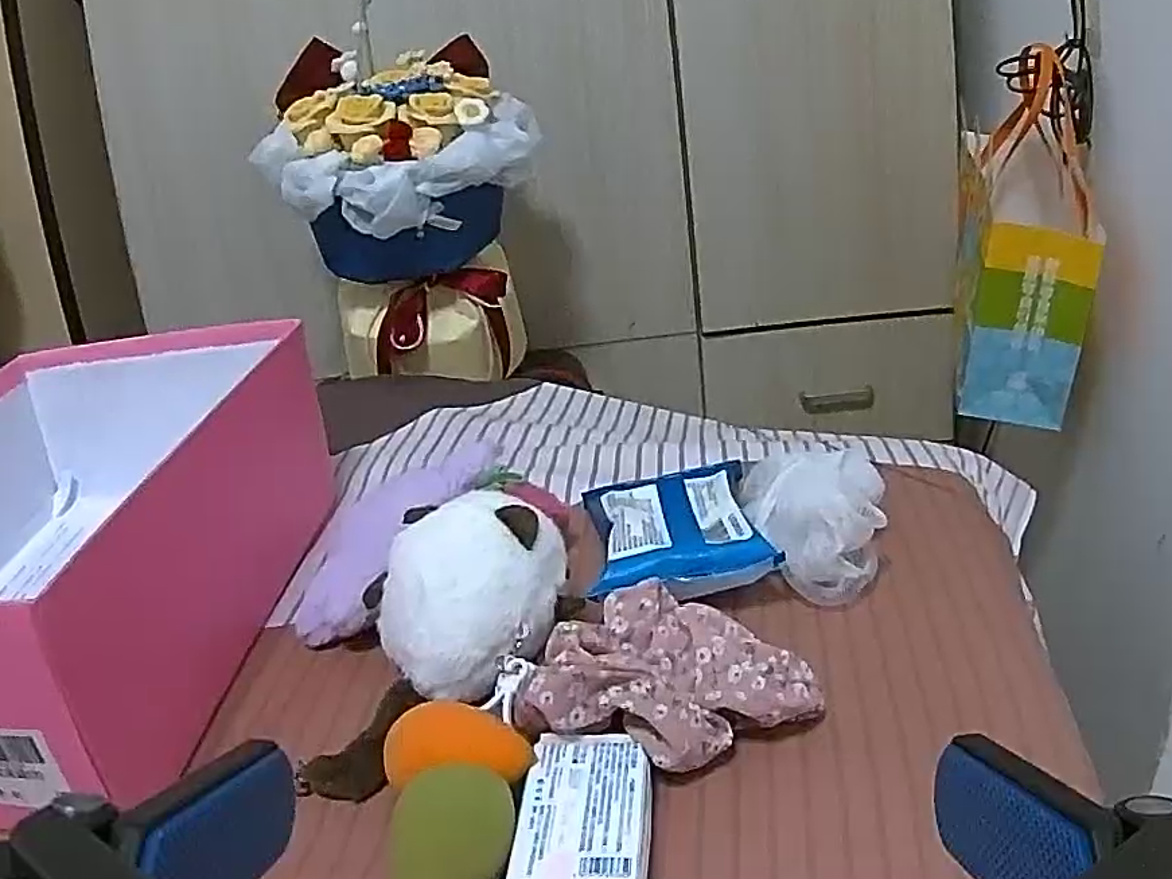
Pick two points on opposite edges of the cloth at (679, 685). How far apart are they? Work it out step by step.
Physical size ≈ 9.9 cm
Edge pixels: (548, 642), (797, 724)
Size in pixels = √((797 - 548)² + (724 - 642)²) = 262 px
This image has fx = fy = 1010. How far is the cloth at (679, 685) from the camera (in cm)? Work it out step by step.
Depth = focal length × physical size / size in pixels = 1010 × 9.9 / 262 = 38.2 cm
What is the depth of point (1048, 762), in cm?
34.6
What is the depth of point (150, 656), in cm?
35.6
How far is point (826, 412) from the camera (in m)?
1.324
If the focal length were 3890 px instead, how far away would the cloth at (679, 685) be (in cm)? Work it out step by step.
Depth = focal length × physical size / size in pixels = 3890 × 9.9 / 262 = 147.0 cm
